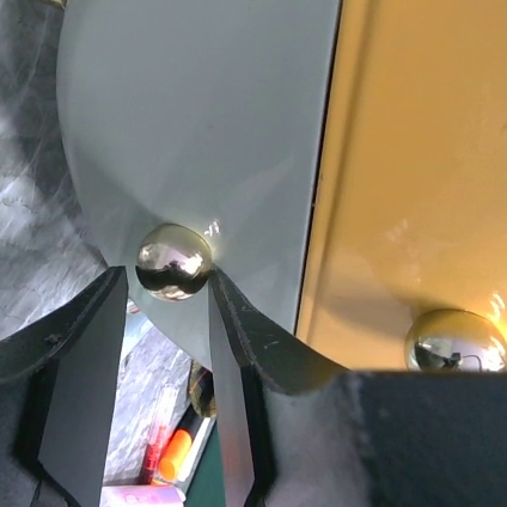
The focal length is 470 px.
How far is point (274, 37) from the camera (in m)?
0.095
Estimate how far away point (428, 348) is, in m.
0.114
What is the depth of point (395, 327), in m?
0.125
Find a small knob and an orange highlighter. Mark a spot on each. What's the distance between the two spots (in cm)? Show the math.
Small knob: pixel (456, 340), depth ≈ 11.0 cm
Orange highlighter: pixel (188, 428), depth ≈ 41.6 cm
Difference across the image ≈ 16.7 cm
Depth difference = 41.6 − 11.0 = 30.6 cm
Total distance = √(difference across the image² + depth difference²) = √(16.7² + 30.6²) = 34.9 cm
